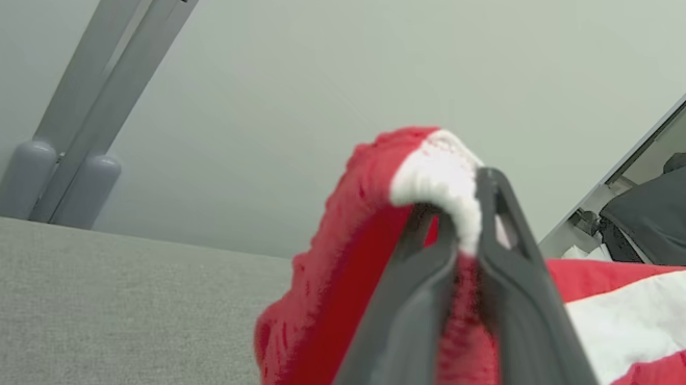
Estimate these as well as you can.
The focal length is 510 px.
<question>For the point at 137,155 and the point at 505,302, whose distance to the camera is larger?</question>
<answer>the point at 137,155</answer>
<question>The point at 526,322 or the point at 219,62: which one is nearer the camera?</question>
<answer>the point at 526,322</answer>
<question>Quick one: depth of the point at 162,165? No need to be exact.</question>
<answer>725 mm</answer>
<question>Checking: how far is the point at 204,237 from my camera right now? No need to be exact.</question>
<answer>834 mm</answer>
